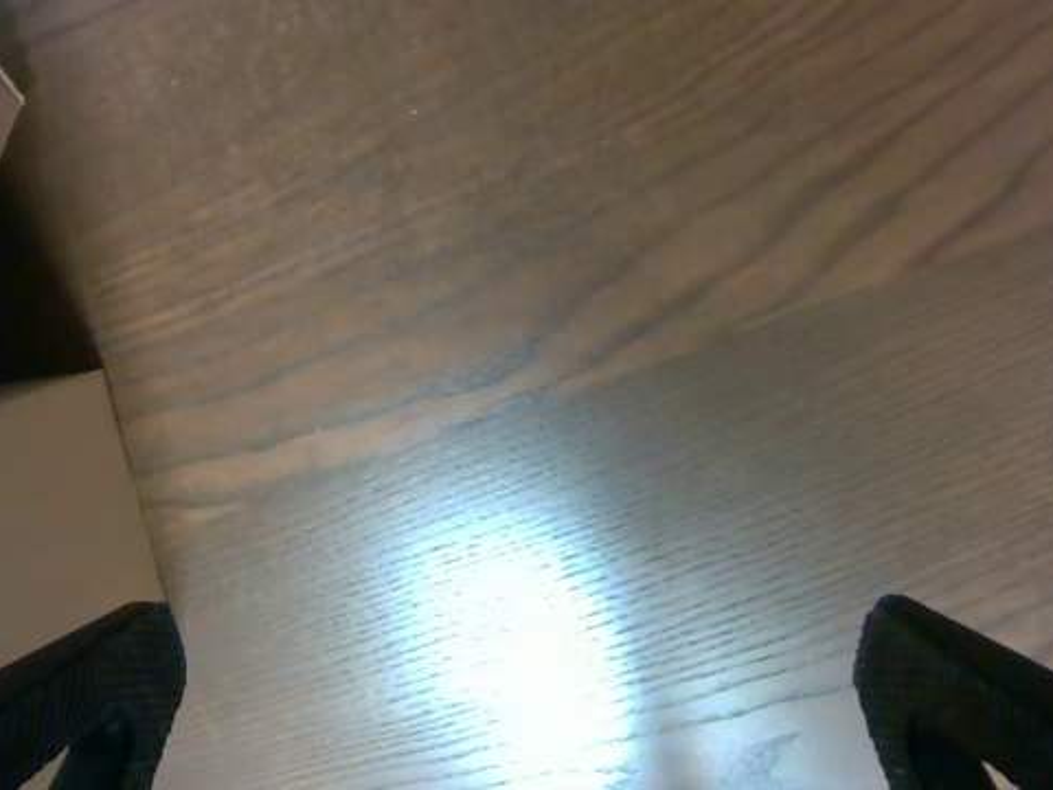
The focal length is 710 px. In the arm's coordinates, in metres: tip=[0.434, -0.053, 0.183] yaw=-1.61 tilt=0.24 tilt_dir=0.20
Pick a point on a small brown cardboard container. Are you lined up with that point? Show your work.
Small brown cardboard container: pixel (3, 464)
Spot straight below the gripper: (547, 385)
Offset right in the image ≈ -0.180 m
Offset up in the image ≈ -0.017 m
Image right, in the arm's axes = (cos(yaw), sin(yaw)) = (cos(-1.61), sin(-1.61)) = (-0.039, -0.999)
Image up, in the arm's axes = (-sin(yaw), cos(yaw)) = (0.999, -0.039)
Move = offset right * image right + offset up * image up = -0.180 * (-0.039, -0.999) + (-0.017) * (0.999, -0.039) = (-0.010, 0.180) m
Goal = tip + move = (0.434, -0.053) + (-0.010, 0.180) = (0.424, 0.127) m
Distance to move = sqrt((-0.010)^2 + 0.180^2) = 0.180 m
Lined up (within 0.02 m)? 0.180 >= 0.02, so no
